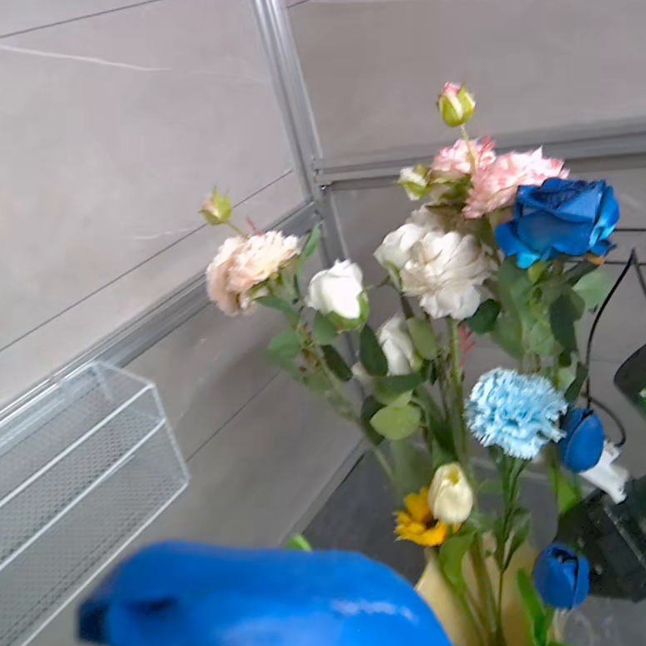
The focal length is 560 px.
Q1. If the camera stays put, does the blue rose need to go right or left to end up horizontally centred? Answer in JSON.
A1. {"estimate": "left"}

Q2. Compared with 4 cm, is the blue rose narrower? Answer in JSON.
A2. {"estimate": false}

